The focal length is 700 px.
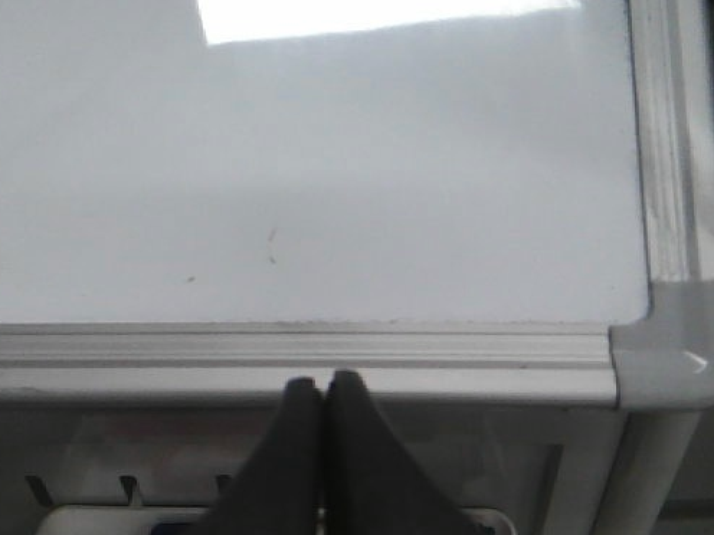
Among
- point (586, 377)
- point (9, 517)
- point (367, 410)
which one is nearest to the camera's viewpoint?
point (367, 410)

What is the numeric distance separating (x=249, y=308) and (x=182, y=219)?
0.103 feet

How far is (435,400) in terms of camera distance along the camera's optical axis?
19.0 centimetres

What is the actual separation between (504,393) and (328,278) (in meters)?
0.056

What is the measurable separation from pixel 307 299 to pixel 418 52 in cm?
7.6

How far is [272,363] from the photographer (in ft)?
0.628

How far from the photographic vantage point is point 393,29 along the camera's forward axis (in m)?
0.197

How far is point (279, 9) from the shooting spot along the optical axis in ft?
0.650

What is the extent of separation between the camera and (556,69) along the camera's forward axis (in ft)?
0.644

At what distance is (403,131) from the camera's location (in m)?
0.195

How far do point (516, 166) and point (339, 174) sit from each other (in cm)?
4.9

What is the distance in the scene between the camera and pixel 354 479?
84 millimetres

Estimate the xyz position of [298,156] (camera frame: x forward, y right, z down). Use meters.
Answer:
(0.195, -0.016, -0.031)

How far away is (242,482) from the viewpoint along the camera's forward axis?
0.083 metres

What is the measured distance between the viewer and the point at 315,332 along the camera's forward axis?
0.192 m

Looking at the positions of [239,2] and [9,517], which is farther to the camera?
[9,517]

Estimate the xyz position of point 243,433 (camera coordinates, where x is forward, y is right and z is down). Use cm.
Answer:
(25.0, -4.0, 5.8)

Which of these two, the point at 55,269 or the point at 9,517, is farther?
the point at 9,517

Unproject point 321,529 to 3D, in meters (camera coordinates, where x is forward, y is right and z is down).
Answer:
(0.107, -0.005, 0.039)

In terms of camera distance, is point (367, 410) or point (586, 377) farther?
point (586, 377)

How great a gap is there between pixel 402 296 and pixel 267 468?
11.1cm

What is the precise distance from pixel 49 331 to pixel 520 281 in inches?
5.10

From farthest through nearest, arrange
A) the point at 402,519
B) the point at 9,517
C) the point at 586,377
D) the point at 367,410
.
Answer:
the point at 9,517 → the point at 586,377 → the point at 367,410 → the point at 402,519
